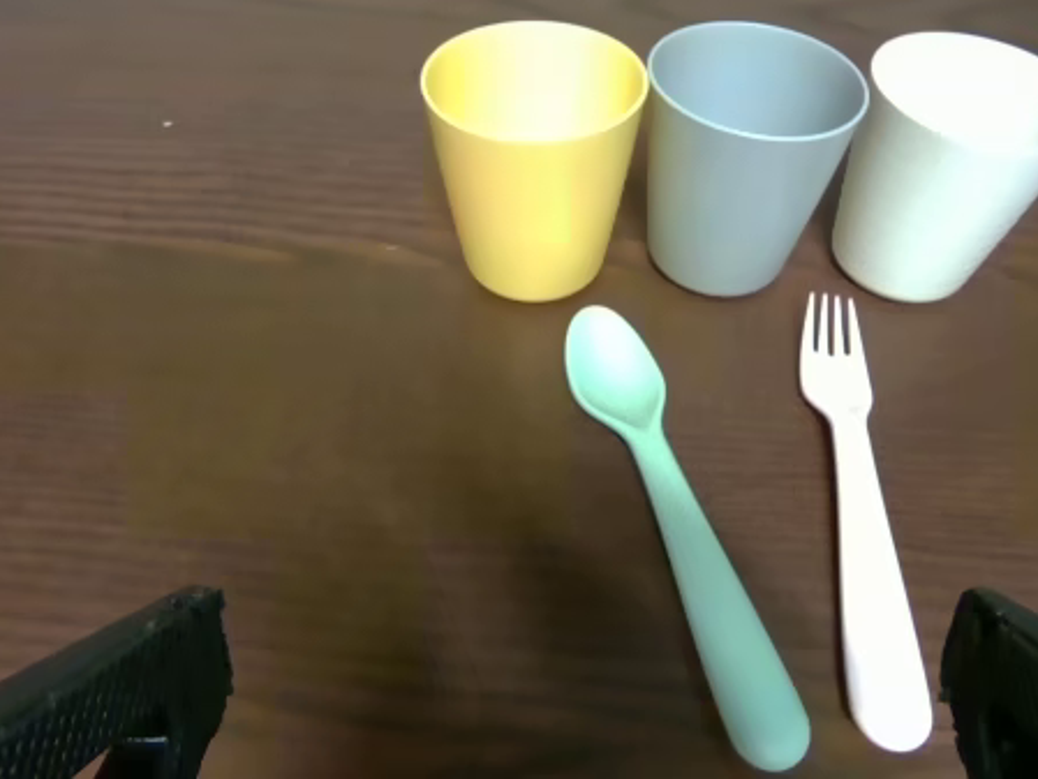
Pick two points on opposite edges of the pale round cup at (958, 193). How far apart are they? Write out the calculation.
True size ≈ 9.9 cm
Edge pixels: (933, 299), (995, 40)
Apparent size = √((995 - 933)² + (299 - 40)²) = 266 px
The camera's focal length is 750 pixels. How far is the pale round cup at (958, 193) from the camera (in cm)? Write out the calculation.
Depth = focal length × true size / apparent size = 750 × 9.9 / 266 = 27.9 cm
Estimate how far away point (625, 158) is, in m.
0.257
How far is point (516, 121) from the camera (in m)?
0.293
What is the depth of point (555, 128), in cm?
29.5
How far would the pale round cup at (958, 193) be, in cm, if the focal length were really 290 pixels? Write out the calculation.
Depth = focal length × true size / apparent size = 290 × 9.9 / 266 = 10.8 cm
